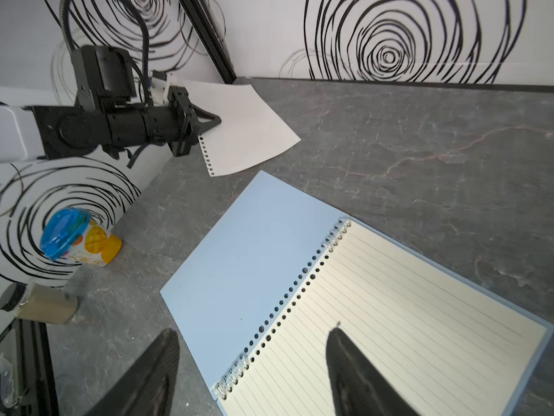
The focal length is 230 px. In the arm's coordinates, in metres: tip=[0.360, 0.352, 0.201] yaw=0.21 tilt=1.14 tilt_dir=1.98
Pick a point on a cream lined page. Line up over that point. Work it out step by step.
Cream lined page: pixel (447, 344)
Spot straight below the gripper: (326, 372)
Gap right in the picture ≈ 0.110 m
Gap up in the picture ≈ 0.017 m
Picture right, in the arm's axes = (cos(yaw), sin(yaw)) = (cos(0.21), sin(0.21)) = (0.978, 0.208)
Picture up, in the arm's axes = (-sin(yaw), cos(yaw)) = (-0.208, 0.978)
Move = gap right × picture right + gap up × picture up = 0.110 × (0.978, 0.208) + 0.017 × (-0.208, 0.978) = (0.104, 0.040) m
Target = tip + move = (0.360, 0.352) + (0.104, 0.040) = (0.464, 0.392) m
Length of the move = √(0.104² + 0.040²) = 0.111 m
Lined up already (within 0.02 m)? 0.111 ≥ 0.02, so no
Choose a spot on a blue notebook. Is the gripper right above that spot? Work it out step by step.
Blue notebook: pixel (227, 298)
Spot straight below the gripper: (326, 372)
Gap right in the picture ≈ -0.122 m
Gap up in the picture ≈ 0.082 m
Picture right, in the arm's axes = (cos(yaw), sin(yaw)) = (cos(0.21), sin(0.21)) = (0.978, 0.208)
Picture up, in the arm's axes = (-sin(yaw), cos(yaw)) = (-0.208, 0.978)
Move = gap right × picture right + gap up × picture up = -0.122 × (0.978, 0.208) + 0.082 × (-0.208, 0.978) = (-0.136, 0.055) m
Target = tip + move = (0.360, 0.352) + (-0.136, 0.055) = (0.224, 0.407) m
Length of the move = √((-0.136)² + 0.055²) = 0.147 m
Lined up (within 0.02 m)? 0.147 ≥ 0.02, so no
